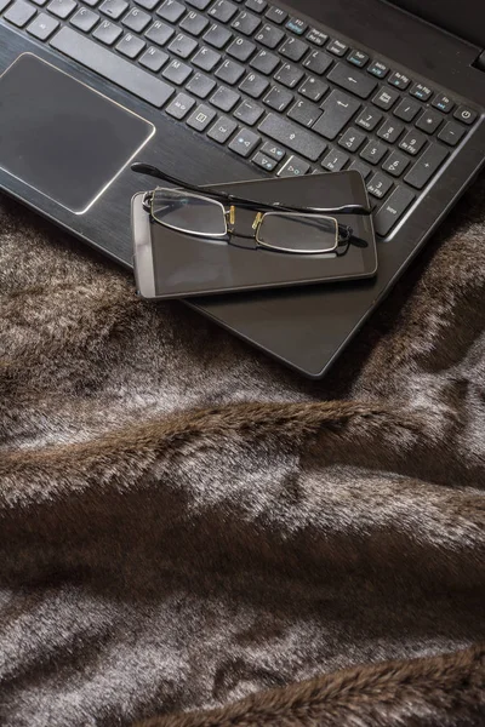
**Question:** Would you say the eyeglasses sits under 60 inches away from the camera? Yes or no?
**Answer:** yes

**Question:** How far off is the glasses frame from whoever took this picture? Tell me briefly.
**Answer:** 29.4 inches, roughly.

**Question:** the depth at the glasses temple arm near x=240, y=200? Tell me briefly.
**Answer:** About 29.3 inches from the camera.

